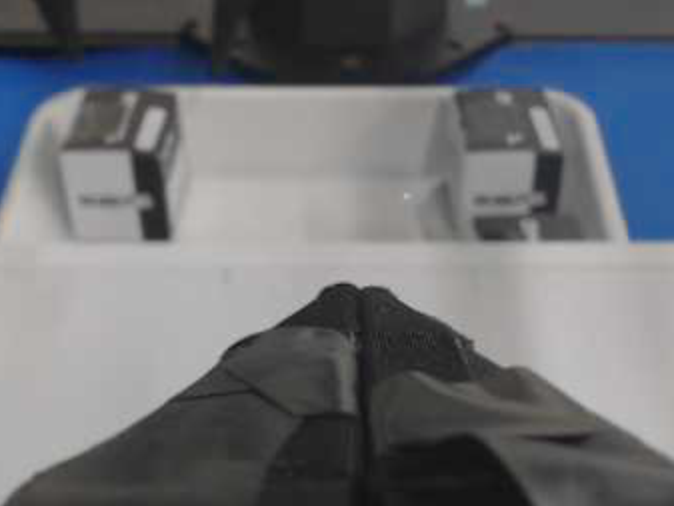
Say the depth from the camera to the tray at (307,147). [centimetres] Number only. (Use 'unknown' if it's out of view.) 66.7
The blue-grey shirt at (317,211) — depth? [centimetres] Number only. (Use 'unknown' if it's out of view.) unknown
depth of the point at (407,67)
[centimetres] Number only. 73.3
